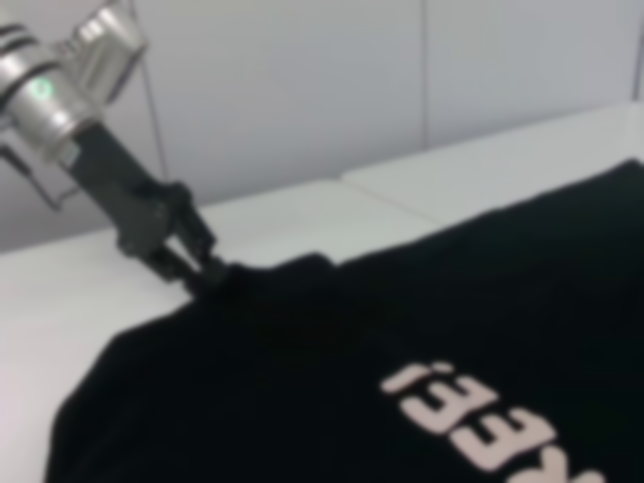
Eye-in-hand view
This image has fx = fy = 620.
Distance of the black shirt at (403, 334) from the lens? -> 45 cm.
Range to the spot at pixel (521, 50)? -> 97 cm.
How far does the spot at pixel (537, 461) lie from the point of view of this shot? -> 32 cm.
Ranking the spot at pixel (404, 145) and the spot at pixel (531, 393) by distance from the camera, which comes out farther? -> The spot at pixel (404, 145).
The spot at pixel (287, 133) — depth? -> 87 cm.
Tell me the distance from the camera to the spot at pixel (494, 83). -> 97 cm.
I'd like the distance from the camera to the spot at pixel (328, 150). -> 90 cm.
